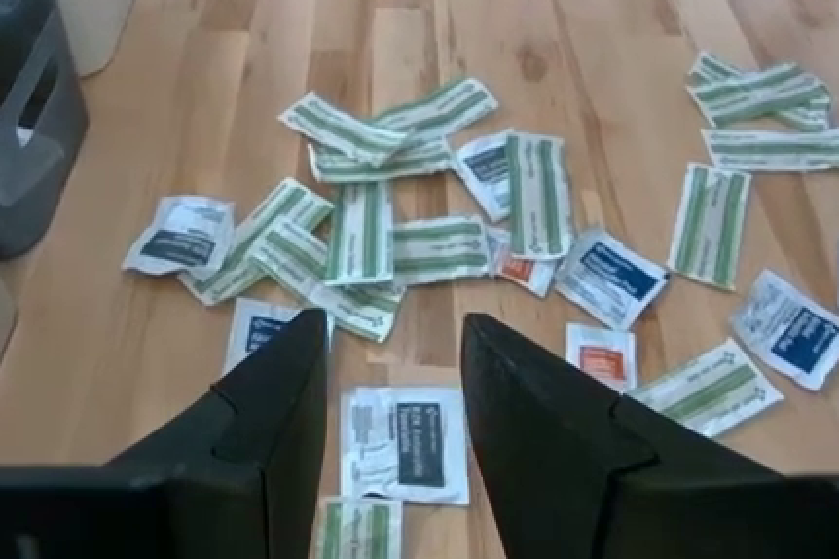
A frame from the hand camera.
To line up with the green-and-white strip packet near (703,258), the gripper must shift right.
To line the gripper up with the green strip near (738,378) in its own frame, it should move 17.7 cm to the right and 10.9 cm down.
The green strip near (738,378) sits 26.5 cm from the gripper's fingertips.
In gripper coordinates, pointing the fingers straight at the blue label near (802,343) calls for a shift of 21.6 cm to the right and 9.9 cm down.
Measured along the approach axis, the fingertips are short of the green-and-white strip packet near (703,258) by 22.0 cm.
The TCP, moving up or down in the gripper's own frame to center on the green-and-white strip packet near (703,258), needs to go 6.9 cm down.
